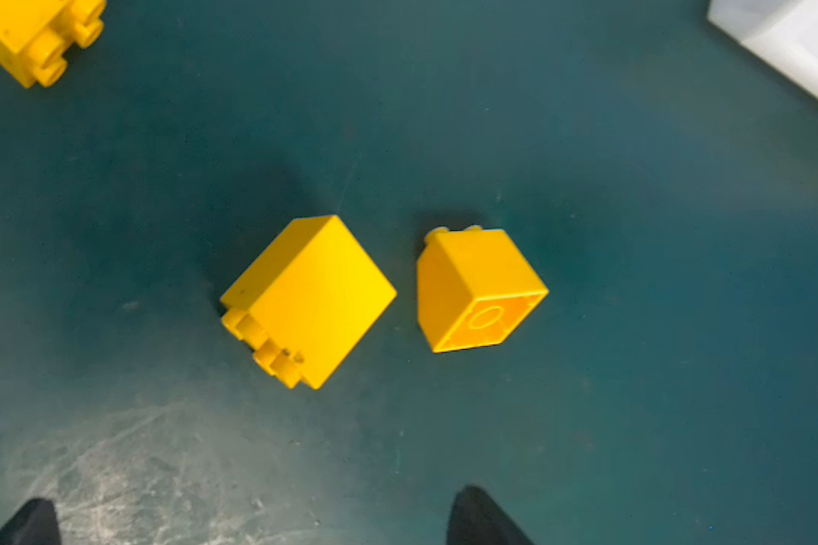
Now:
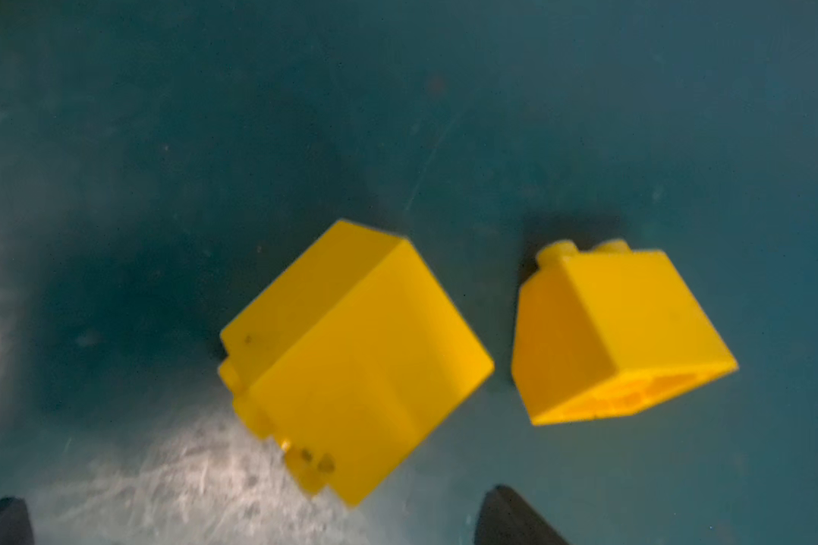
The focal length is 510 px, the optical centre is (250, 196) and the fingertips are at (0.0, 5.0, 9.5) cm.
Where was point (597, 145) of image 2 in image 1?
[456, 165]
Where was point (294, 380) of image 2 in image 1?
[275, 302]
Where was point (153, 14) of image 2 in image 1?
[168, 92]
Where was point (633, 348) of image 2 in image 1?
[483, 284]
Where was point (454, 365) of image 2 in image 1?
[372, 292]
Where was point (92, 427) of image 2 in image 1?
[136, 370]
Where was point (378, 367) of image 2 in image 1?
[325, 294]
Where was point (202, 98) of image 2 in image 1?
[201, 143]
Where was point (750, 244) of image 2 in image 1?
[564, 226]
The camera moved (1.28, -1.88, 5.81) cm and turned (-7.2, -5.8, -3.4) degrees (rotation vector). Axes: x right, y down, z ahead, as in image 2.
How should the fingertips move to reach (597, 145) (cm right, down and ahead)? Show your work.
Same point in image 1: (456, 165)
Lens distortion: small
Corrected for the turn = (456, 165) rotated by (7.2, 5.8, 3.4) degrees = (526, 111)
Disparity in x = 526 - 597 = -71 px
Pixels from centre = 526 - 250 = 276 px
Depth = (focal length * move right - pixels from centre * move ahead) / disparity = (510 * 1.28 - 276 * 5.81) / (-71) = (652.8 - 1603.56) / (-71) = -950.76 / (-71) = 13.4 cm
Right of the camera = (x - centre x) * depth / focal length = (597 - 250) * 13.4 / 510 = 9.1 cm
Down from the camera = (y - centre y) * depth / focal length = (145 - 196) * 13.4 / 510 = -1.3 cm
Offset = (right, down, depth) - fingertips = (9.1, -1.3, 13.4) - (0.0, 5.0, 9.5) = (9.1, -6.3, 3.9) cm
If I closed now, would that point be between the fingertips? no
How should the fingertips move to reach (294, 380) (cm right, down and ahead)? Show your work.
Same point in image 1: (275, 302)
Lens distortion: small
Corrected for the turn = (275, 302) rotated by (7.2, 5.8, 3.4) degrees = (322, 240)
Disparity in y = 240 - 380 = -140 px
Pixels from centre = 240 - 196 = 44 px
Depth = (focal length * move down - pixels from centre * move ahead) / disparity = (510 * (-1.88) - 44 * 5.81) / (-140) = (-958.8 - 255.64) / (-140) = -1214.44 / (-140) = 8.7 cm
Right of the camera ~ 0.8 cm
Down from the camera ~ 2.9 cm
Offset = (right, down, depth) - fingertips = (0.8, 2.9, 8.7) - (0.0, 5.0, 9.5) = (0.8, -2.1, -0.8) cm
If I closed now, would that point be between the fingertips? no
